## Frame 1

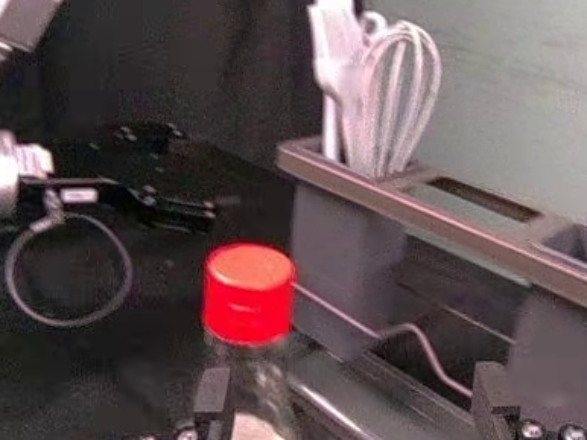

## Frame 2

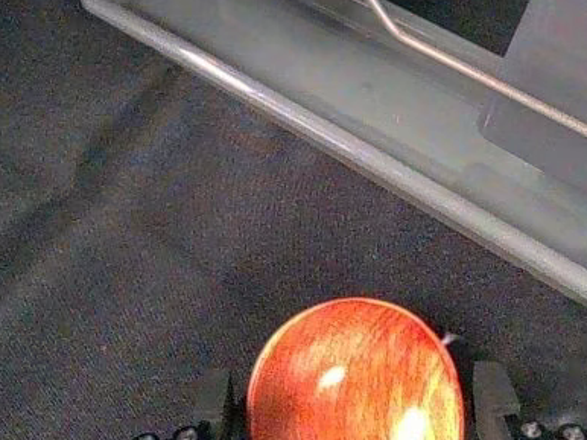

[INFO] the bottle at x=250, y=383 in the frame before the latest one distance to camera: 201 millimetres
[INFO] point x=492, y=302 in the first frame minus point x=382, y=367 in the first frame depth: 147 millimetres
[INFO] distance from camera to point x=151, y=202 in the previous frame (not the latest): 412 millimetres
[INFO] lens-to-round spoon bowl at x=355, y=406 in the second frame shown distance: 179 millimetres
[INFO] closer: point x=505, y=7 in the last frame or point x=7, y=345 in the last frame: point x=7, y=345 in the last frame
